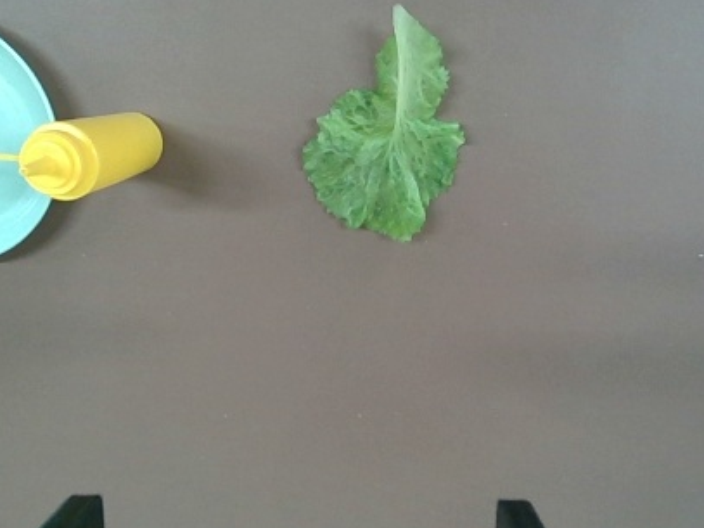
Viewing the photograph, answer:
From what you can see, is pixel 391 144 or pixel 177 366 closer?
pixel 391 144

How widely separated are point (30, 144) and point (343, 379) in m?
0.317

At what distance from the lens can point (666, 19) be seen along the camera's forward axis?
0.499 meters

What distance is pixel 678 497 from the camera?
0.602 meters

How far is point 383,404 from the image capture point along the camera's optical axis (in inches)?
23.29

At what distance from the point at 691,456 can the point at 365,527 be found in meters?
0.301

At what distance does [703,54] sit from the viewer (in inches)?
19.87

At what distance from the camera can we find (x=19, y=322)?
0.589m

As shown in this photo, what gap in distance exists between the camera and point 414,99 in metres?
0.502

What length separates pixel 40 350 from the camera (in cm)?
59.4

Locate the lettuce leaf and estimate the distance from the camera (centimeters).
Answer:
[388, 141], 51.7 centimeters

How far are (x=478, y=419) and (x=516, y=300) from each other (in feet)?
0.376

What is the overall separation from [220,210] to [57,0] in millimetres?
202

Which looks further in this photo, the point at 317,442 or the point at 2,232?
the point at 317,442

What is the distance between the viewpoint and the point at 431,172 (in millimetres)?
533

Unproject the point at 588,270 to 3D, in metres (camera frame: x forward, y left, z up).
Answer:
(0.552, -0.196, -0.006)

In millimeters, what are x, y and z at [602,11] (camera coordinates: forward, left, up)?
(500, -188, 189)

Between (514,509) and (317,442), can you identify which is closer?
(514,509)
